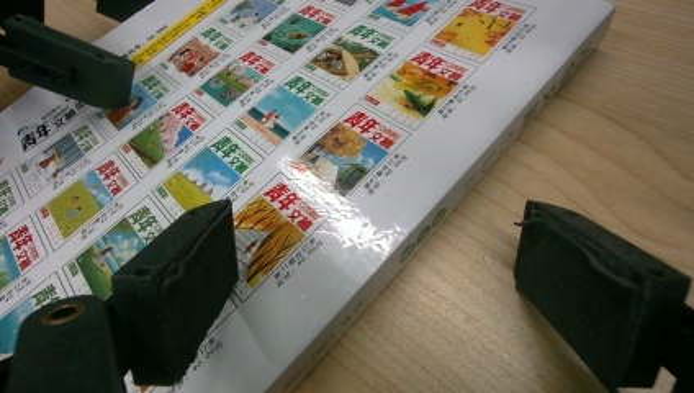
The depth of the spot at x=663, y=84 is 4.9 in.
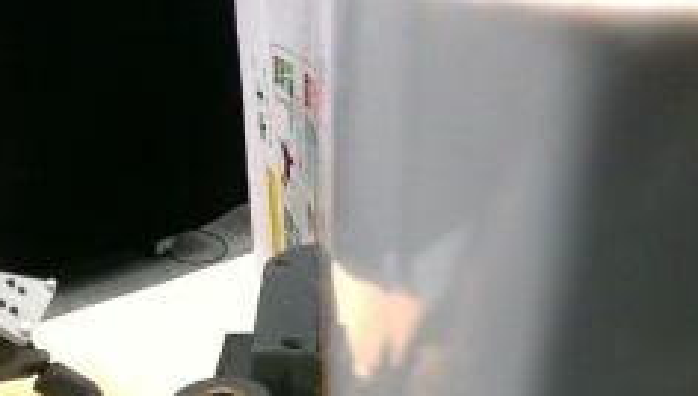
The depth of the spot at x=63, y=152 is 55.9 in.
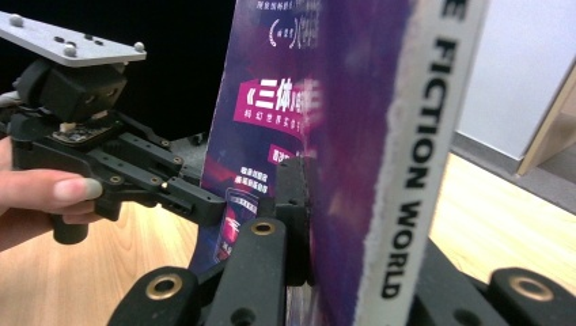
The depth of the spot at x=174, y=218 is 14.6 in.
